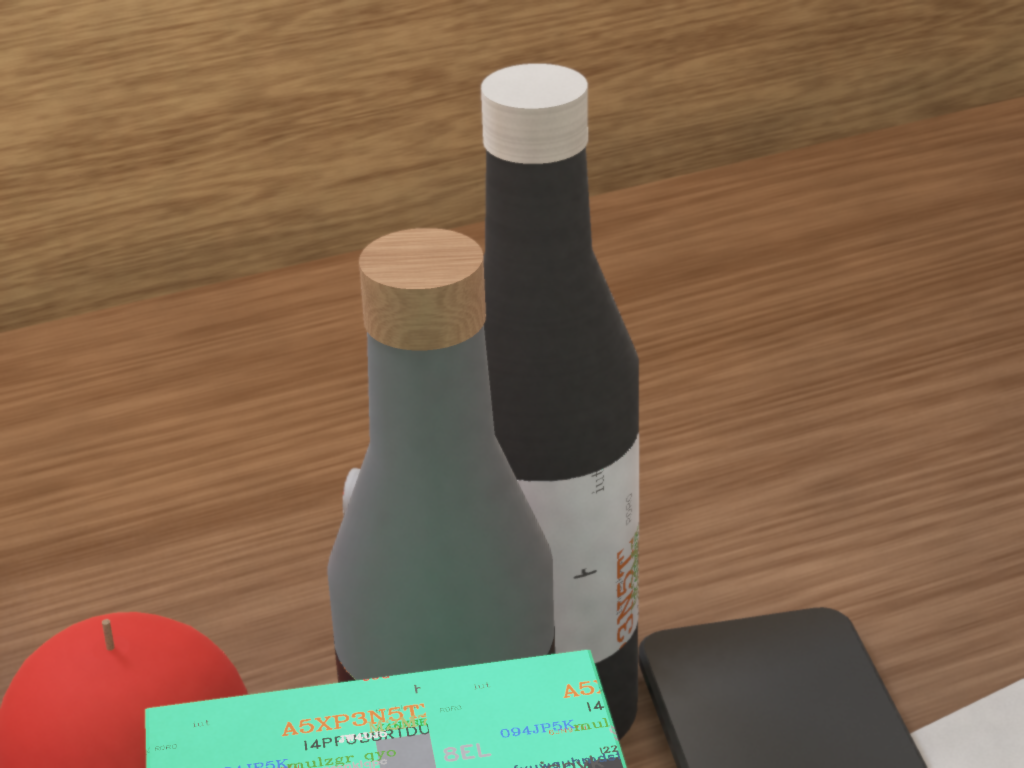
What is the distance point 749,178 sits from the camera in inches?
40.41

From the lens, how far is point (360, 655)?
532 millimetres

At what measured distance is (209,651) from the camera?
63.4 centimetres

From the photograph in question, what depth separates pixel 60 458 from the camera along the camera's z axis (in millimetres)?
836

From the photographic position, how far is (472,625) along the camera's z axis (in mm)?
519

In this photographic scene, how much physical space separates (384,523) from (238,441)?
1.106ft

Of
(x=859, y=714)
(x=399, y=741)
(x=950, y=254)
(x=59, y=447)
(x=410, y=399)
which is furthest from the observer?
(x=950, y=254)

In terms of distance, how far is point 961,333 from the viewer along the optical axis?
896mm

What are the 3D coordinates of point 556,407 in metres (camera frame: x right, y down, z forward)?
(0.013, 0.007, 0.602)

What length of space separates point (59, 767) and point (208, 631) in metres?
0.142

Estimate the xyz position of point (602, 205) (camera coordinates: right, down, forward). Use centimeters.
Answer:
(4.5, -8.8, 100.7)

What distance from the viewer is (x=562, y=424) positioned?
1.982 feet

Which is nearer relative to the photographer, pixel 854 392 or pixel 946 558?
pixel 946 558

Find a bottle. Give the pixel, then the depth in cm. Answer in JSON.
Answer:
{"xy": [434, 483], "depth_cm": 50.9}

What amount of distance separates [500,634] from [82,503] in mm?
331

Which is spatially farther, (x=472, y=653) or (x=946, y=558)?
(x=946, y=558)

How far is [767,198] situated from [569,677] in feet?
2.014

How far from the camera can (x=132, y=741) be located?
0.602 metres
